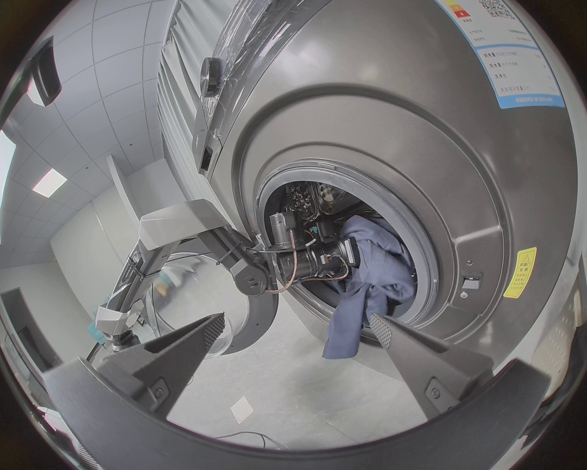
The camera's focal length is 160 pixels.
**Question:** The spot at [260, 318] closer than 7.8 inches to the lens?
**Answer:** no

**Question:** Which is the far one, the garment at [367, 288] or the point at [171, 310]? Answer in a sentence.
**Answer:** Of the two, the garment at [367, 288] and the point at [171, 310], the farther is the point at [171, 310].

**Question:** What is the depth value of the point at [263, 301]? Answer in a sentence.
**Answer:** Relative to the camera, the point at [263, 301] sits at a depth of 15.9 inches.

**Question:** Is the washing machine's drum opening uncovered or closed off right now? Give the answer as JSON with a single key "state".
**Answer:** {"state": "uncovered"}

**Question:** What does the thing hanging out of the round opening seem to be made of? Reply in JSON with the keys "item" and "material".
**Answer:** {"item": "blue item hanging out of the round opening", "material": "fabric"}

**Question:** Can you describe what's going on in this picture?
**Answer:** A robotic arm is reaching into the open drum of a grey front-loading washing machine, where a blue piece of cloth hangs partly out. The view is a wide fisheye one, with two dark gripper fingers at the bottom. Behind them is a pale room with a tiled ceiling and lights.

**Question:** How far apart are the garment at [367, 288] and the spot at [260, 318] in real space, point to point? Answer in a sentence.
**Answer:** The vector from the garment at [367, 288] to the spot at [260, 318] has a length of 12.3 inches.

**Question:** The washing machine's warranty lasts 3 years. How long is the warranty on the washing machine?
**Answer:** 3 years

